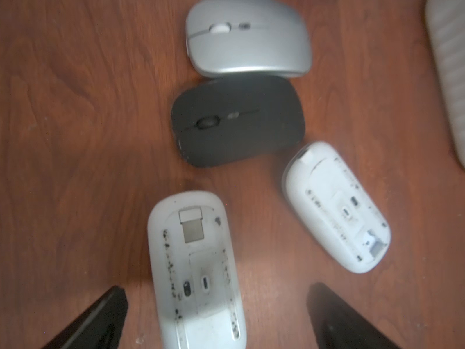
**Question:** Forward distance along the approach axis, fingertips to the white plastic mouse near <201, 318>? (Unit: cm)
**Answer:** Projected onto the approach axis, the distance from the fingertips to the white plastic mouse near <201, 318> comes to 0.6 centimeters.

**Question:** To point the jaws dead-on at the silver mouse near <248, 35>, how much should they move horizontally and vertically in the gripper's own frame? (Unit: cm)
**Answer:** The in-plane displacement from the gripper axis to the silver mouse near <248, 35> amounts to 2.1 centimeters to the right and 11.1 centimeters up.

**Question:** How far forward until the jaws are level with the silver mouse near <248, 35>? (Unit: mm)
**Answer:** Projected onto the approach axis, the distance from the fingertips to the silver mouse near <248, 35> comes to 112 millimeters.

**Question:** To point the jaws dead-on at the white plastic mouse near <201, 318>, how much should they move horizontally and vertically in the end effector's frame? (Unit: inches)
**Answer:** The alignment correction needed for the white plastic mouse near <201, 318> in the gripper frame is 0.4 inches to the left and 1.2 inches down.

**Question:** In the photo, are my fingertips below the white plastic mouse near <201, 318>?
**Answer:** No.

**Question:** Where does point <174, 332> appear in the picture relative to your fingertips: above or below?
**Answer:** In the picture, point <174, 332> is below the fingertips.

